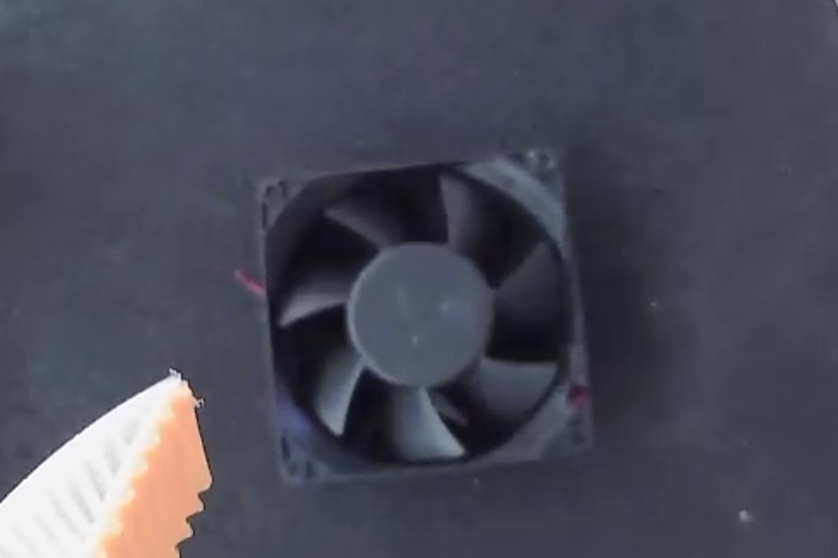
how wide is the black cooling fan, more than 200 millimetres? Answer yes or no.
Answer: no
Give the depth of the black cooling fan relative to the camera.
Answer: approximately 276 millimetres
